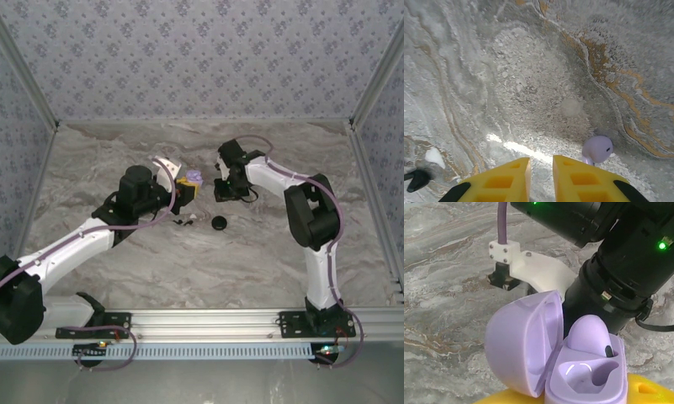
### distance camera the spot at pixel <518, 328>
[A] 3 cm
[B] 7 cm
B

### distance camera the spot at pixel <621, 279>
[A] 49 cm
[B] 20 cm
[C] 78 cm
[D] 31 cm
B

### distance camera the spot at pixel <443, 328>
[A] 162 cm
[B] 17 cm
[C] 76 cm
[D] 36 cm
D

